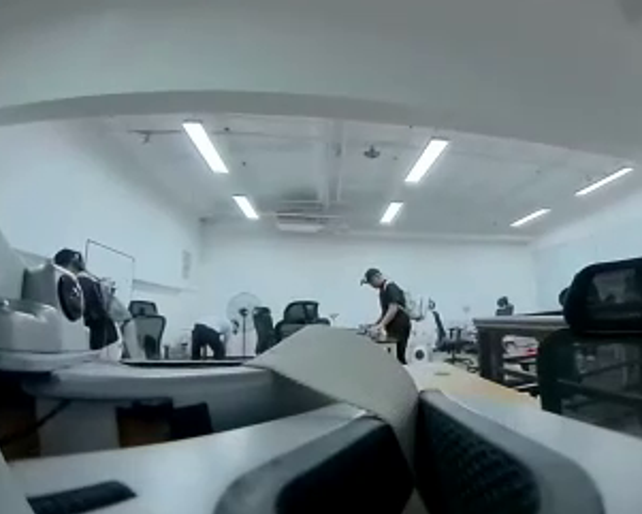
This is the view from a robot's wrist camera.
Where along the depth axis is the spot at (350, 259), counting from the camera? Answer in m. About 5.68 metres.
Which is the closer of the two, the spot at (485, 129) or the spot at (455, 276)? The spot at (485, 129).
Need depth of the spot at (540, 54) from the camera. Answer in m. About 1.63 metres.
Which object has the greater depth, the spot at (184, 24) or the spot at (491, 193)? The spot at (491, 193).
